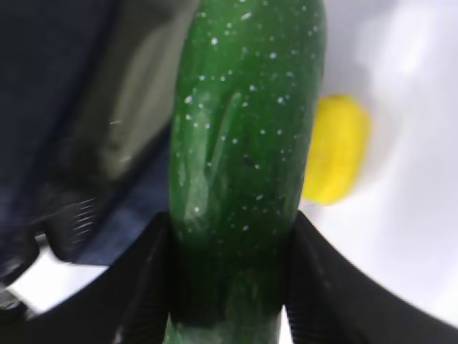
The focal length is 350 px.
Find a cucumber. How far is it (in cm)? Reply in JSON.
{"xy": [250, 75], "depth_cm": 8.8}
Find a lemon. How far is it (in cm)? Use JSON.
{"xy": [340, 132], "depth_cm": 20.9}
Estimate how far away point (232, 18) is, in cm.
8.8
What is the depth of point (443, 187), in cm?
21.9
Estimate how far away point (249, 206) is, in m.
0.09
